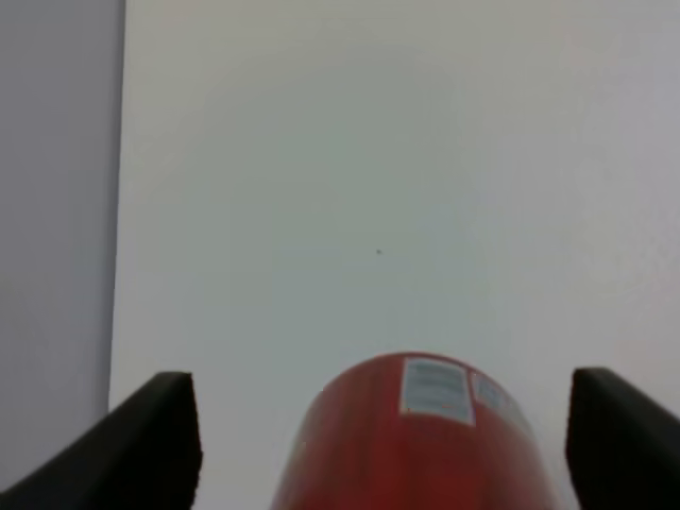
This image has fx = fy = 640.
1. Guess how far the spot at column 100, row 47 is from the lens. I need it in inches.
12.1 inches
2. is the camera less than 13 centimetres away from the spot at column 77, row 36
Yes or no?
no
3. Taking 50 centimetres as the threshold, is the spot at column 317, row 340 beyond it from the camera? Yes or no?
no
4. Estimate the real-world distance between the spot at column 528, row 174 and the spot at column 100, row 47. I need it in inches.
8.6 inches
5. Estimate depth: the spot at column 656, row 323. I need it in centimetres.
16.6 centimetres
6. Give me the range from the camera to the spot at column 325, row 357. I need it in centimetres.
20.8 centimetres
